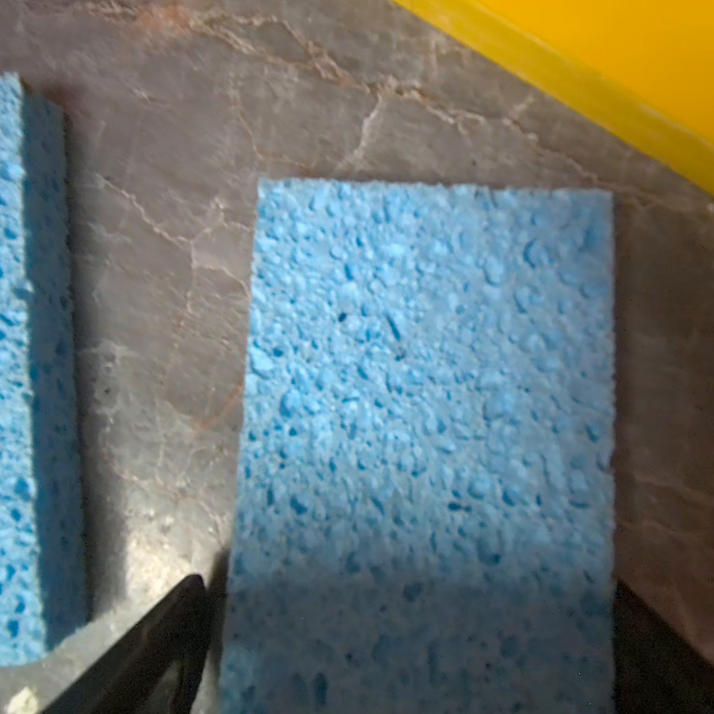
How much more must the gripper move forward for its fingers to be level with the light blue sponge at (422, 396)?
0.011 metres
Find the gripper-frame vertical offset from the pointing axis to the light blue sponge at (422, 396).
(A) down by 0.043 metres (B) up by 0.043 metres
B
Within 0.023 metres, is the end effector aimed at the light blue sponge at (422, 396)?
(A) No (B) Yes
A
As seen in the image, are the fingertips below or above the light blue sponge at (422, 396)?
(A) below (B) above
A
